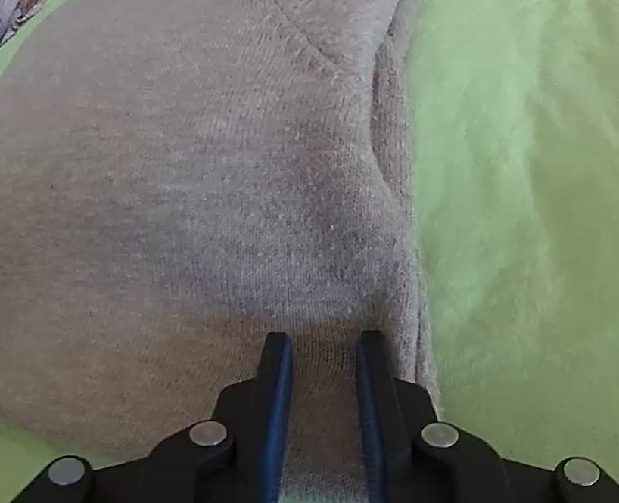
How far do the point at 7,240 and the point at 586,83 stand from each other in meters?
0.26

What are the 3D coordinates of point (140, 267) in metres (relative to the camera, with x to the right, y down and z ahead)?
(-0.053, 0.005, 0.141)

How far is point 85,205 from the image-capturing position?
14.9 centimetres

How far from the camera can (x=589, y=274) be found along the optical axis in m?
0.13

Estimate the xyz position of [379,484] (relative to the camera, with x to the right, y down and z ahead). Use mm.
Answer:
(11, 39, 71)

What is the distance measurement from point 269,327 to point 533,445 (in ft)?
0.26

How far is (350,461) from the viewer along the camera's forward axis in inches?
4.41

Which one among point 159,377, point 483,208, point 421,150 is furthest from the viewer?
point 421,150

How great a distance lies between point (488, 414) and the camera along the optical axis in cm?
11.8

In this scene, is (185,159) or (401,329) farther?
(185,159)

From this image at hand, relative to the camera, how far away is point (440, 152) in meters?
0.18

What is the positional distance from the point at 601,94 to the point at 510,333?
11.8cm

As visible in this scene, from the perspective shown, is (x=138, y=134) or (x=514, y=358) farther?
(x=138, y=134)

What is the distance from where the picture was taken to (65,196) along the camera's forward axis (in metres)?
0.15

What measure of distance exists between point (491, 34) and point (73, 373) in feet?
0.79

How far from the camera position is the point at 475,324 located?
136 millimetres

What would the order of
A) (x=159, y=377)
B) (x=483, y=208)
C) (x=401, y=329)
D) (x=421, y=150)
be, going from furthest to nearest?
(x=421, y=150)
(x=483, y=208)
(x=159, y=377)
(x=401, y=329)

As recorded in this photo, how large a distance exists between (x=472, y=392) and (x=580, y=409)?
32 millimetres

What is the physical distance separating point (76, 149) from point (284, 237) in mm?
92

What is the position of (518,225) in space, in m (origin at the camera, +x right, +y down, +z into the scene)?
(0.071, -0.008, 0.148)

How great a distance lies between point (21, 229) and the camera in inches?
6.28

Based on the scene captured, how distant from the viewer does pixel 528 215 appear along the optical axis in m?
0.15

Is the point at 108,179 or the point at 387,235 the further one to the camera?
the point at 108,179
